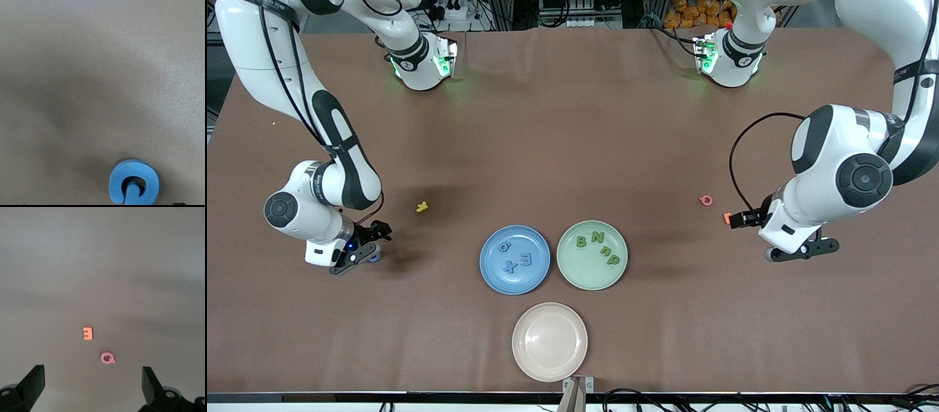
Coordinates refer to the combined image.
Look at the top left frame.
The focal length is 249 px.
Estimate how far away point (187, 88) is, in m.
0.153
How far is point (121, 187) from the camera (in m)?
0.156
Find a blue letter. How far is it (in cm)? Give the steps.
Location: (133, 185)
Edges: (110, 175), (158, 194)
Size in pixels = √((158 - 110)² + (194 - 175)²) = 52 px
Real size ≈ 3.3 cm
Depth = focal length · real size / size in pixels = 249 · 3.3 / 52 = 15.8 cm
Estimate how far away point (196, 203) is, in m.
0.162
